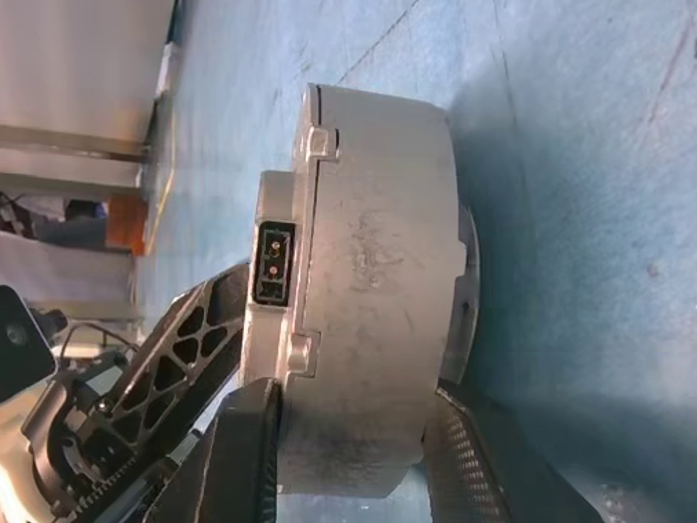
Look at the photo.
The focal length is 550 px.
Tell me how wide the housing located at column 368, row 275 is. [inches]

Approx. 1.5 in

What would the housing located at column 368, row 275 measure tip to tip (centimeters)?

Approx. 7.9 cm

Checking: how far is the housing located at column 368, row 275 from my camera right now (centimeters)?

Approx. 8.9 cm

